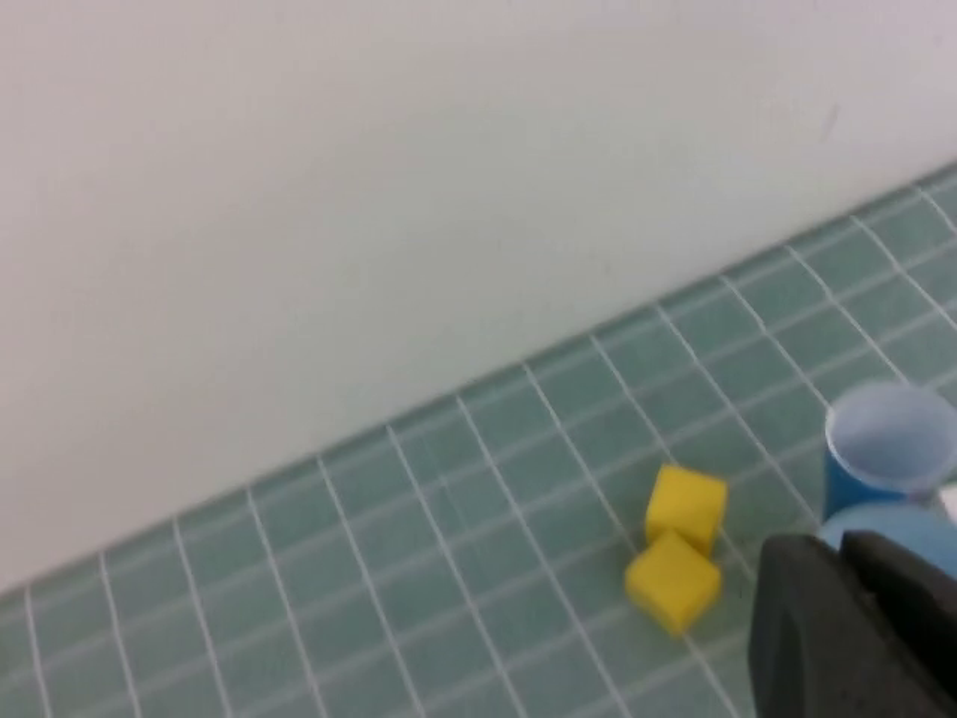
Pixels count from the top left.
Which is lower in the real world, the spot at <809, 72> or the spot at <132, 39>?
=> spot at <809, 72>
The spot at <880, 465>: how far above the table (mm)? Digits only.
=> 78
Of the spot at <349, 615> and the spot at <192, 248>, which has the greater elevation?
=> spot at <192, 248>
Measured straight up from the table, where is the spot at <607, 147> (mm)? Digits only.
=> 152
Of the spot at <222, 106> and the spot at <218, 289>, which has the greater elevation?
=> spot at <222, 106>
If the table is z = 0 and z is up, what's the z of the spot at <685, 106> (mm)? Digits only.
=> 157
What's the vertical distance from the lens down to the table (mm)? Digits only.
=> 491
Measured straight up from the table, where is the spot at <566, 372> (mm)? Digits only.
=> 0
